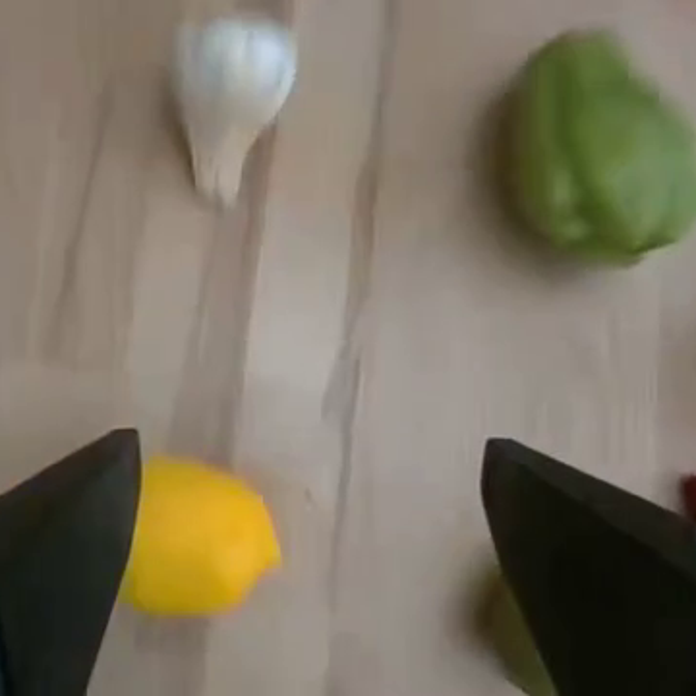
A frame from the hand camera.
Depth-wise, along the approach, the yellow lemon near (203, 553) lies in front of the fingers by 61 millimetres.
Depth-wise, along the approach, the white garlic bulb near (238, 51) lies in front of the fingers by 153 millimetres.
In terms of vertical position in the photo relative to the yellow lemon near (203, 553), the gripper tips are further up.
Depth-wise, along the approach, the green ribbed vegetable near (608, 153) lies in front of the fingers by 143 millimetres.
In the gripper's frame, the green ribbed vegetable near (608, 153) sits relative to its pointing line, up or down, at 43 millimetres up.
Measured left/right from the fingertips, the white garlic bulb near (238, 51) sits 20 millimetres to the left.
